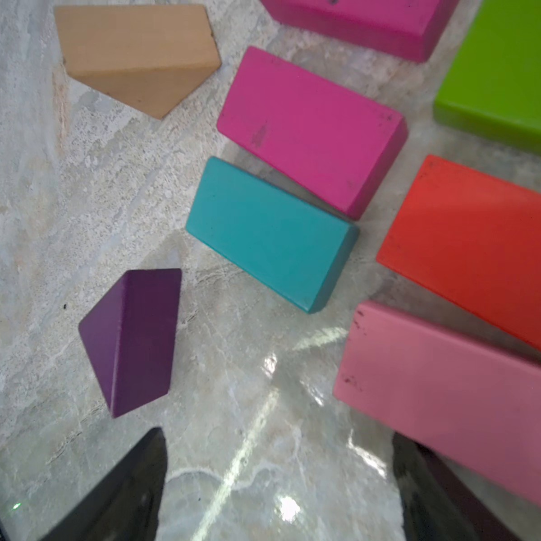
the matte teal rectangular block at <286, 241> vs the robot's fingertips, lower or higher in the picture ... Higher.
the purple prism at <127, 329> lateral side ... Left.
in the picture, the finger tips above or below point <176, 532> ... Above.
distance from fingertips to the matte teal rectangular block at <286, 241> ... 2.4 inches.
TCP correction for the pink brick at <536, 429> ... 2.3 inches right / 1.0 inches up.
